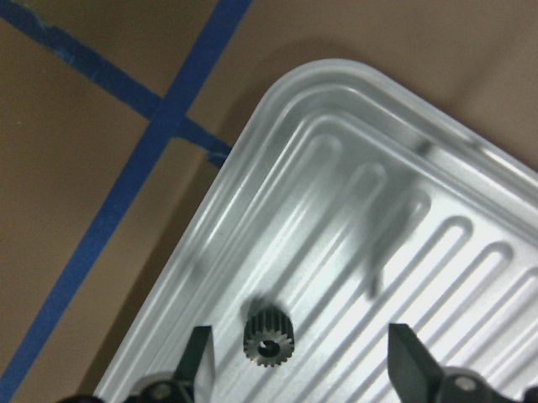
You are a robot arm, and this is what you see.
What planar move lines the claw up with the toothed gear @ (267, 337), no forward motion?
Left 13 millimetres; up 1 millimetre
What's the z-distance of the toothed gear @ (267, 337) from the camera?
162 millimetres
